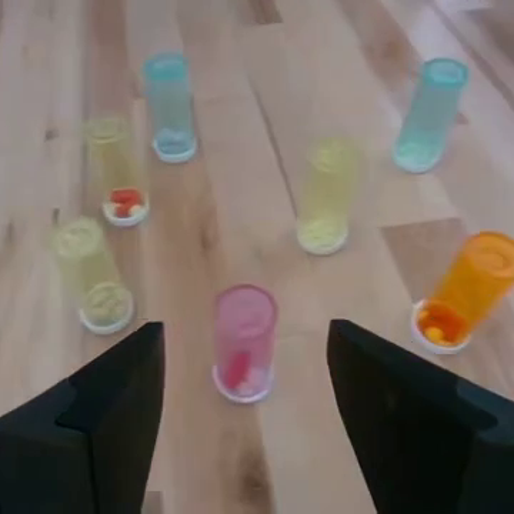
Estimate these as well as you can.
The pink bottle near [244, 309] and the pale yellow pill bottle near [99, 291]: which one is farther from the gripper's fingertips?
The pale yellow pill bottle.
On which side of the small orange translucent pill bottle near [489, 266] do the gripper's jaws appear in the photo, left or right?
Left.
